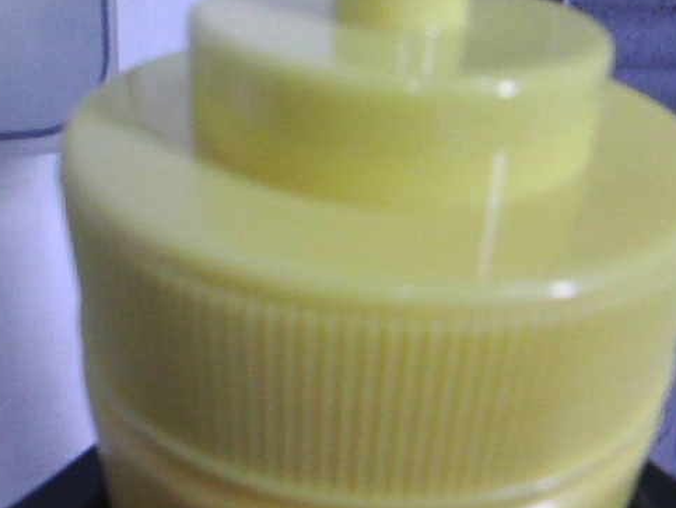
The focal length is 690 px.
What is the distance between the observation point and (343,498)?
0.056 m

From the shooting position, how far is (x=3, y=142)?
0.525ft

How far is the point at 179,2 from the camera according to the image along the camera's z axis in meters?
0.235

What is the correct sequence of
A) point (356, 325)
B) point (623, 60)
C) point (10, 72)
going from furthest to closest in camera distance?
1. point (623, 60)
2. point (10, 72)
3. point (356, 325)

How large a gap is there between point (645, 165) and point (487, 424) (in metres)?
0.039

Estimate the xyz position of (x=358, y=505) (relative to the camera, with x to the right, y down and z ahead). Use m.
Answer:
(0.002, 0.021, 0.057)

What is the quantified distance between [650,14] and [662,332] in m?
0.340

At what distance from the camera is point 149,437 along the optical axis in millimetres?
62

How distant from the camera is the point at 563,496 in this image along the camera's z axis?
0.207 ft

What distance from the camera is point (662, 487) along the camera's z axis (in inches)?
2.92

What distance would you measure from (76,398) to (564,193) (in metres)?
0.211

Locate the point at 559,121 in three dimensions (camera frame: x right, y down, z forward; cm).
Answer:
(2.0, -1.2, 6.3)

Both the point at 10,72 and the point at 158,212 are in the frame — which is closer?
the point at 158,212

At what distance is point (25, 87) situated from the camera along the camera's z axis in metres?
0.161

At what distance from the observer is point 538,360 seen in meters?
0.053

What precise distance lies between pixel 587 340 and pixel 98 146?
0.147ft

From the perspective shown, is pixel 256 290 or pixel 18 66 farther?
pixel 18 66

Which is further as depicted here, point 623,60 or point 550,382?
point 623,60

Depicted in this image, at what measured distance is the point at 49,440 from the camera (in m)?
0.231

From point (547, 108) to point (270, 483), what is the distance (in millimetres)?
40

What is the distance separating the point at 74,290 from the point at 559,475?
0.644 feet

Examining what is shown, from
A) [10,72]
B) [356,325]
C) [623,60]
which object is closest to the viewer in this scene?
[356,325]

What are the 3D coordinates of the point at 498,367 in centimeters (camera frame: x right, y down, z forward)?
(1.2, 0.9, 5.2)
